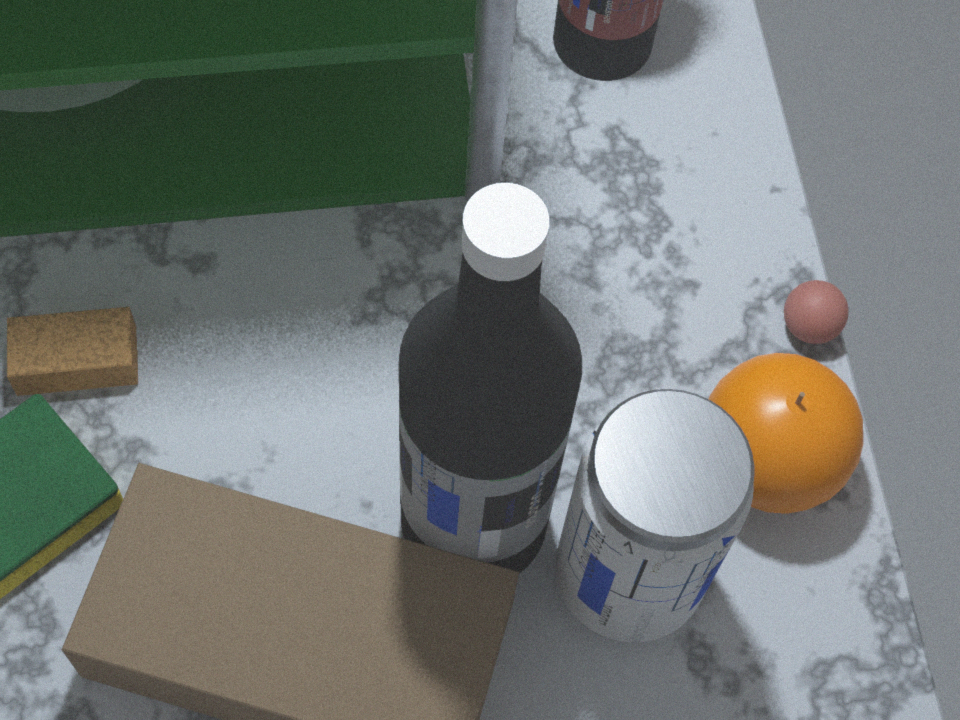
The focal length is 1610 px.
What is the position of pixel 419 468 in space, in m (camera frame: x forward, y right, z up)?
(0.701, -0.026, -0.047)

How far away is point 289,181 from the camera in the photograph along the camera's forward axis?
35.33 inches

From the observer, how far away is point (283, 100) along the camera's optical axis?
3.020ft

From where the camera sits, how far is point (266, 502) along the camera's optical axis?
77.4 centimetres

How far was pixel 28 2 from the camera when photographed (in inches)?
30.61

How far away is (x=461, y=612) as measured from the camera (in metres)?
0.755

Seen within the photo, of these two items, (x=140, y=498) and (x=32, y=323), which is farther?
(x=32, y=323)

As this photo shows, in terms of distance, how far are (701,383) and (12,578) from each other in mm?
370

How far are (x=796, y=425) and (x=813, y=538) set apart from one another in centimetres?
8.3

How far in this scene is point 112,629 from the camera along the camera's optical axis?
744mm

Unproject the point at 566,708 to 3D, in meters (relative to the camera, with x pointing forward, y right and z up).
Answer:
(0.789, 0.042, -0.171)

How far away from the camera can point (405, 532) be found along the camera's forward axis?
0.807 meters

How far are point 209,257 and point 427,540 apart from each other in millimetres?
222

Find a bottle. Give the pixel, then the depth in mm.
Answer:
(488, 392), 626 mm

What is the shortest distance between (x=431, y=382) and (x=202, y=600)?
190 millimetres

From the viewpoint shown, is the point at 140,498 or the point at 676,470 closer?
the point at 676,470

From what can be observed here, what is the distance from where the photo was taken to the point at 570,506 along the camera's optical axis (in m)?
0.738

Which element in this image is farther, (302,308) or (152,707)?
(302,308)

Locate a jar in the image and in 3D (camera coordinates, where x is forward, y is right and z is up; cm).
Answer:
(653,513), at (67.5, 7.3, -6.4)
